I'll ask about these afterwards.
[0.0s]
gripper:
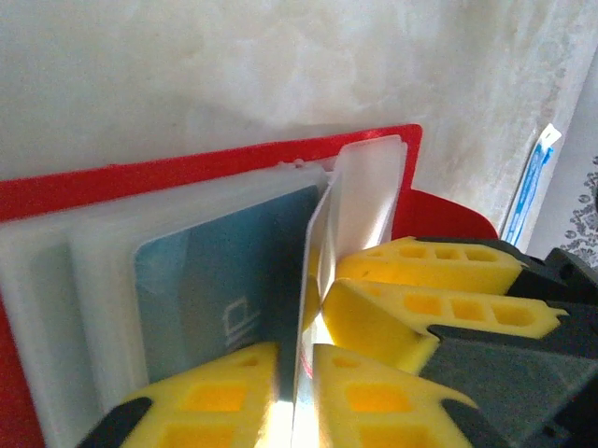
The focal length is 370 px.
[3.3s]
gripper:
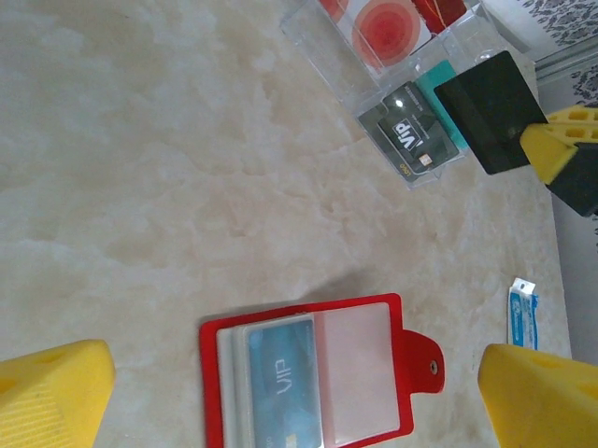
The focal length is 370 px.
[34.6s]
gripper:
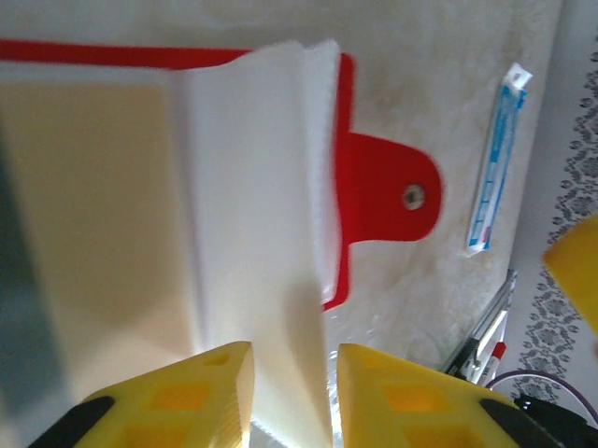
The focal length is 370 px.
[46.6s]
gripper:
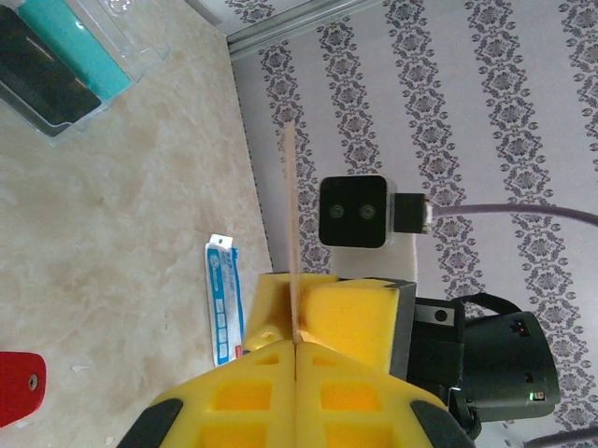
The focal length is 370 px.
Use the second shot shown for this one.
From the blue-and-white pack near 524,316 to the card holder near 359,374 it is 13.5 in.
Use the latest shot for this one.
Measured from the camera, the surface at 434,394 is 6.7 in away.
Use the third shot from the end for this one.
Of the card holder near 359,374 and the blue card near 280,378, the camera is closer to the blue card.
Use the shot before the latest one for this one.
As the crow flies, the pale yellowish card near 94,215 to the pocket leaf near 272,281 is 2.1 in.
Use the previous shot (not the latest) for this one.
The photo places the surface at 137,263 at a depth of 4.1 in.
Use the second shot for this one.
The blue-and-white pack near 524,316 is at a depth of 19.4 in.
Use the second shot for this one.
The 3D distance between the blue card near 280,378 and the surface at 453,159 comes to 9.9 in.
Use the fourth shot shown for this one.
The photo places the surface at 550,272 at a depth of 24.2 in.
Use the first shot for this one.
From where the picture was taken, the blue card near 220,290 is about 3.0 in away.
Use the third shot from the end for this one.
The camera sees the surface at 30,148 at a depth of 7.1 in.
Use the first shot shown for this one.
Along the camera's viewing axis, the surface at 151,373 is 2.7 in out.
